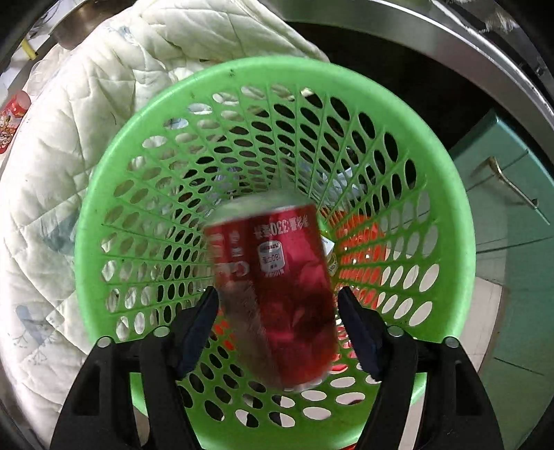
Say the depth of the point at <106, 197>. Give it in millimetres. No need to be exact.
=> 118 millimeters
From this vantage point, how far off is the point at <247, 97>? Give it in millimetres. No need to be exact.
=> 134 millimeters
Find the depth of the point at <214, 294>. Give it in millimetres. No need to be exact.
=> 107 millimeters
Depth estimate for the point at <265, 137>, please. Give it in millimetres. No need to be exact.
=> 183 millimeters
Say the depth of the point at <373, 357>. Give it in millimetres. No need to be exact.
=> 65 millimeters
